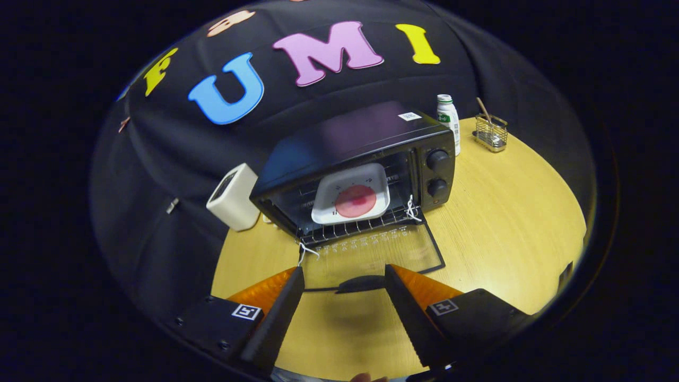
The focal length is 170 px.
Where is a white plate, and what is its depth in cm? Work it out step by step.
Position in the image: (368, 175)
Endpoints: (314, 200), (388, 188)
Size in pixels = √((388 − 314)² + (200 − 188)²) = 75 px
True size ≈ 14.3 cm
Depth = focal length × true size ÷ size in pixels = 170 × 14.3 ÷ 75 = 32.4 cm
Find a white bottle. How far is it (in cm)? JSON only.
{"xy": [446, 112], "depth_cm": 32.4}
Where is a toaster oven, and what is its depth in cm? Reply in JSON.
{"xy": [378, 152], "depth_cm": 20.7}
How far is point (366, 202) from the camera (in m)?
0.298
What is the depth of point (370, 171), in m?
0.349
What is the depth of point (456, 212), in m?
0.300
